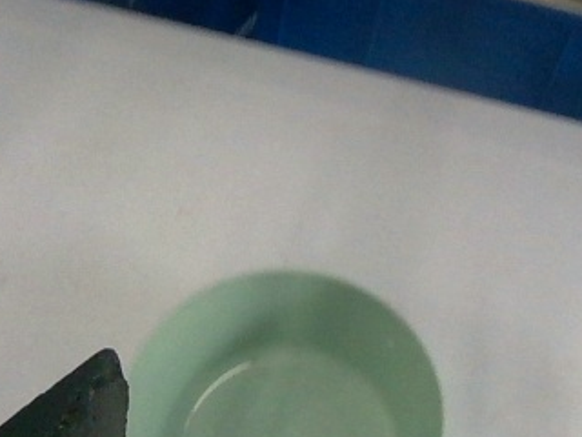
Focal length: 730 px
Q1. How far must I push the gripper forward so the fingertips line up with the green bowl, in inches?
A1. Around 6.0 in.

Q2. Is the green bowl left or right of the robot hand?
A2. Left.

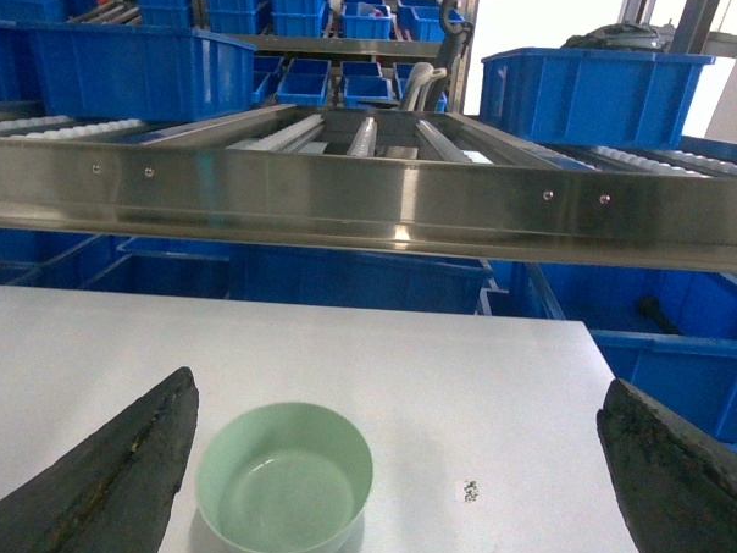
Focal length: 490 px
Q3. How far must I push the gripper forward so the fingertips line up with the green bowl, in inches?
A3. Around 6.9 in.

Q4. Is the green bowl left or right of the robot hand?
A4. Left.

